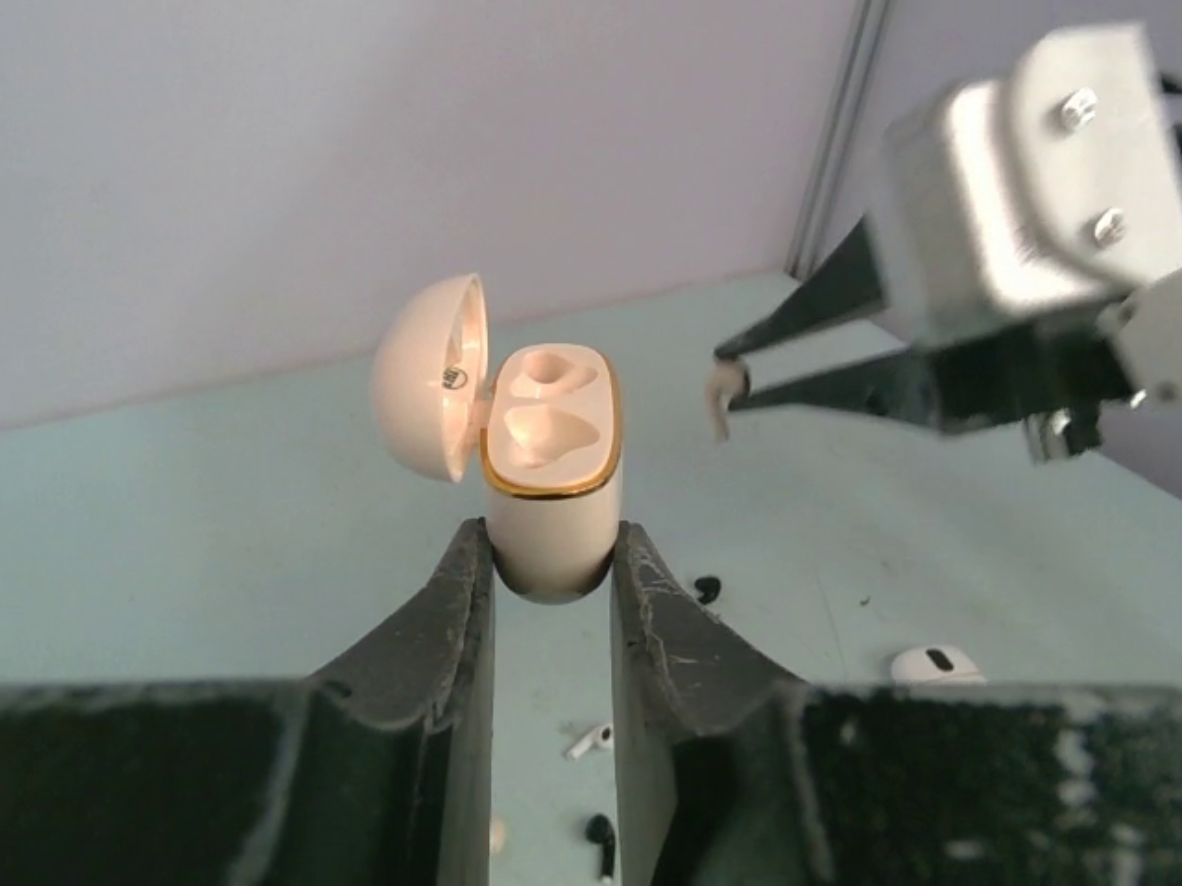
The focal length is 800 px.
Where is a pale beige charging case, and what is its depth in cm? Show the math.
Position in the image: (540, 416)
Opposite edges: (408, 305), (614, 537)
Size in the image = sqrt((614 - 408)^2 + (537 - 305)^2) = 310 px
Actual size: about 4.9 cm
Distance = focal length * actual size / size in the image = 800 * 4.9 / 310 = 12.6 cm
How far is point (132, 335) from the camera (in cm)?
63.1
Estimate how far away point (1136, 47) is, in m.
0.130
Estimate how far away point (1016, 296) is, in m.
0.127
